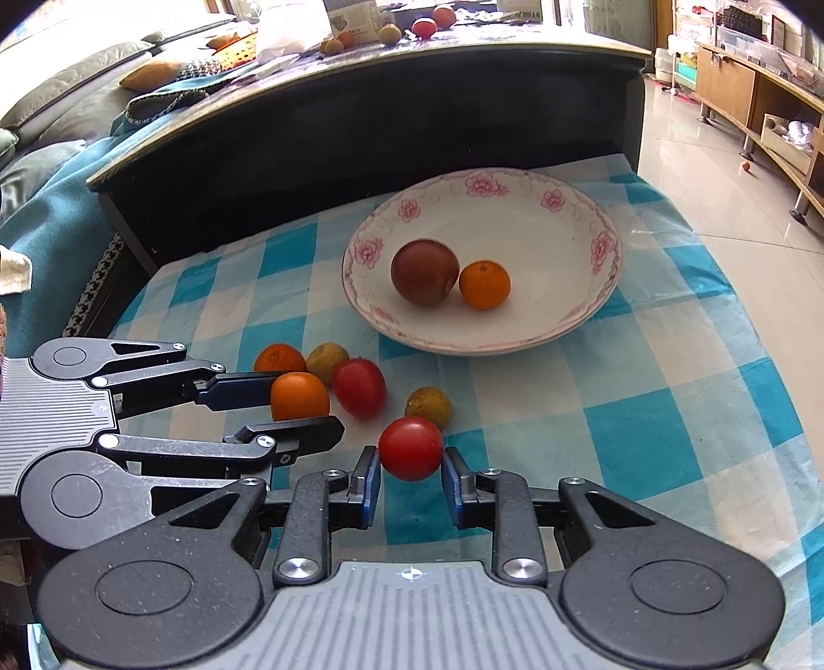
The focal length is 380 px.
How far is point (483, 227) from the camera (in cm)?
27.3
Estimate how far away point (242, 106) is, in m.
0.264
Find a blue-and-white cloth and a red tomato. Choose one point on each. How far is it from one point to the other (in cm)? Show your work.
Blue-and-white cloth: pixel (670, 402), depth ≈ 17.5 cm
Red tomato: pixel (359, 387), depth ≈ 20.4 cm
Difference in the image plane ≈ 17.0 cm
Depth difference = 20.4 − 17.5 = 2.9 cm
Distance = √(difference in the image plane² + depth difference²) = √(17.0² + 2.9²) = 17.2 cm
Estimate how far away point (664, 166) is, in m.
0.851
